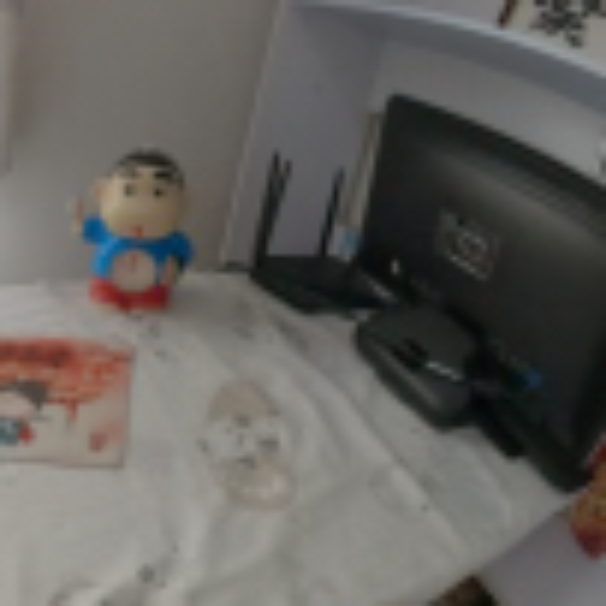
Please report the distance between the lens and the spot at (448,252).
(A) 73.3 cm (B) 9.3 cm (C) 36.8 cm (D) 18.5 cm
(A) 73.3 cm
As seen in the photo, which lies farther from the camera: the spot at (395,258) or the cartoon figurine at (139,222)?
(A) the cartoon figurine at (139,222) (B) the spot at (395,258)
(B) the spot at (395,258)
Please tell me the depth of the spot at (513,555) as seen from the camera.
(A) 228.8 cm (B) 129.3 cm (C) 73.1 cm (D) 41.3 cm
(C) 73.1 cm
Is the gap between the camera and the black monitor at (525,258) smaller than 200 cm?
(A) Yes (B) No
(A) Yes
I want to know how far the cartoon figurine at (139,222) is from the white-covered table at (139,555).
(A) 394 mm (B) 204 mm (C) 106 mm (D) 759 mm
(A) 394 mm
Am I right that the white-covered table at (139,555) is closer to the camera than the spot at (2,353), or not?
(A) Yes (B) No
(A) Yes
